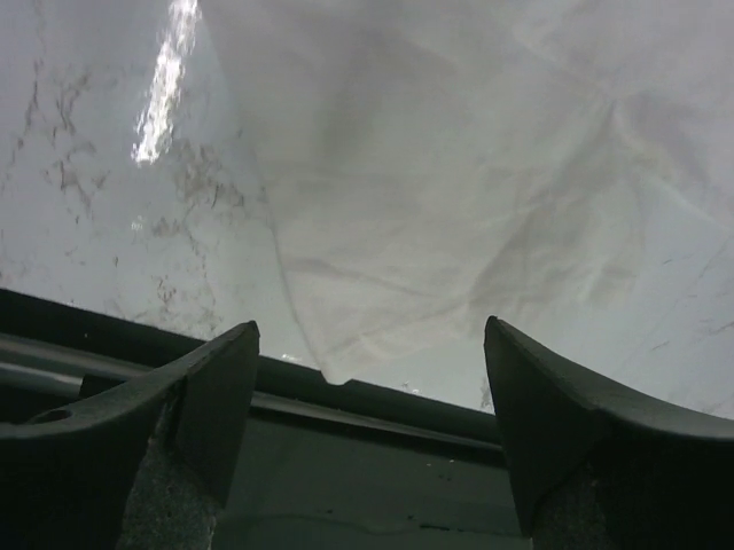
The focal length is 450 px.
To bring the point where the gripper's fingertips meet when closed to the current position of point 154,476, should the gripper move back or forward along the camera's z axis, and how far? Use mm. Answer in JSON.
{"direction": "back", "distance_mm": 70}

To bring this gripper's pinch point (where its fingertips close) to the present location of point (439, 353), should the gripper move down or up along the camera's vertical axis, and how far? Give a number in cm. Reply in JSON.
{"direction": "down", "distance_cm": 2.2}

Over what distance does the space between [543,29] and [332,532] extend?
0.992 feet

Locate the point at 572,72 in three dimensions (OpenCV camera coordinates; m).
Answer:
(0.081, -0.083, 0.180)

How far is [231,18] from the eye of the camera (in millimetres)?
151

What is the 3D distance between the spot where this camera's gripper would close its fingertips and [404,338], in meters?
0.08

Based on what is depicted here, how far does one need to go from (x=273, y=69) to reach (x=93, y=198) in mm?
85

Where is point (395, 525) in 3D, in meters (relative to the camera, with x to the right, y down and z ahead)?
(0.015, 0.167, 0.300)

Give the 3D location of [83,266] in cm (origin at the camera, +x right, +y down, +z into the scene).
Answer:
(-12.0, -0.4, 18.4)

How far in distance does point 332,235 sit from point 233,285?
0.05m

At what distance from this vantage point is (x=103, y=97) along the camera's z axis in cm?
15.6

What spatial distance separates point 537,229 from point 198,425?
0.17 meters

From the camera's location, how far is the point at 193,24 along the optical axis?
150 millimetres

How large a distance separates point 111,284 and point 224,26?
0.11m

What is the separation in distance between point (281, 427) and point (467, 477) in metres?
0.13

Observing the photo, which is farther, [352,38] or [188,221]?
[188,221]

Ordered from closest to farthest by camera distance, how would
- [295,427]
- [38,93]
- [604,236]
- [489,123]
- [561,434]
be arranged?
[561,434] < [38,93] < [489,123] < [604,236] < [295,427]

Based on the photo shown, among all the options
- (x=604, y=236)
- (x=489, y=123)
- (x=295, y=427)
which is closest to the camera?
(x=489, y=123)

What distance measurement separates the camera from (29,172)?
16.3 cm

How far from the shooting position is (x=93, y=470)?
0.204ft

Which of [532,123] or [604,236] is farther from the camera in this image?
[604,236]

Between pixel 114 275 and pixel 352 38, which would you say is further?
pixel 114 275

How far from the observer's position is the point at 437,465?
0.28 metres

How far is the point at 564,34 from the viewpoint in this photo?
0.567 ft

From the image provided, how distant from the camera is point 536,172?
0.20 m

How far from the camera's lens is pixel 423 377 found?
24.7 cm

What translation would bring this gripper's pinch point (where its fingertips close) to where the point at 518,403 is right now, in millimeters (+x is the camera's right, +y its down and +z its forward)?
(38, 13, -36)
